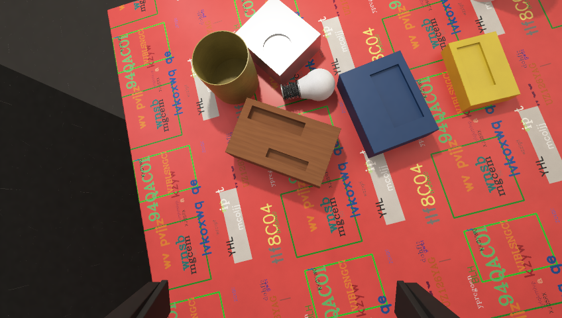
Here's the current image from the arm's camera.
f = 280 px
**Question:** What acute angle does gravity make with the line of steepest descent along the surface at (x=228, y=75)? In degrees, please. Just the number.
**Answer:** 90

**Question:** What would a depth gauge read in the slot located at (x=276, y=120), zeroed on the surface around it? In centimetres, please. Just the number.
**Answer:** 0.9

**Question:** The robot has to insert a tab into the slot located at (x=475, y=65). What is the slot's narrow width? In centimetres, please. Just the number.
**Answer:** 3.1

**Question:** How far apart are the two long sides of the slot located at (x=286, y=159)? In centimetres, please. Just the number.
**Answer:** 1.3

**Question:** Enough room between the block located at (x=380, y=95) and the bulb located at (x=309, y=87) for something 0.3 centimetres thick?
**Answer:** yes

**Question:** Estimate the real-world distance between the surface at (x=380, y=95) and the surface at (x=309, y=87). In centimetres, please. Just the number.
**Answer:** 9.6

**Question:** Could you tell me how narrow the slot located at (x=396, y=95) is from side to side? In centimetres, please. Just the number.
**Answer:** 4.1

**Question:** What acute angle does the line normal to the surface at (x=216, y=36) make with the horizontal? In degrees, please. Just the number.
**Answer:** 0

